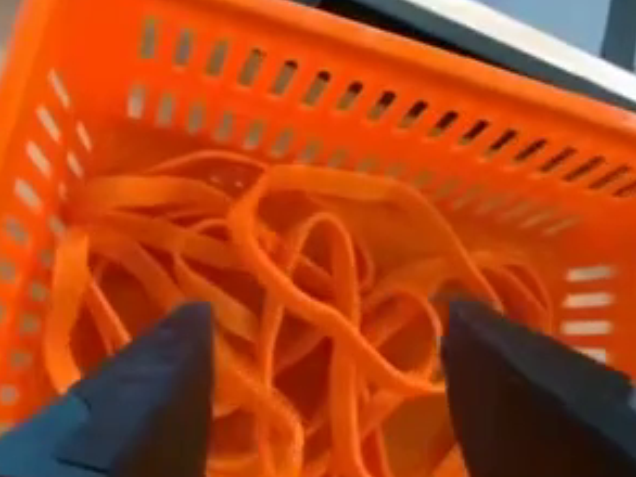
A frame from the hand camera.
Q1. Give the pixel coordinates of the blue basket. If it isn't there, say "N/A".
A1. N/A

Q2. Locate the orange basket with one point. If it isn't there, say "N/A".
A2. (107, 161)

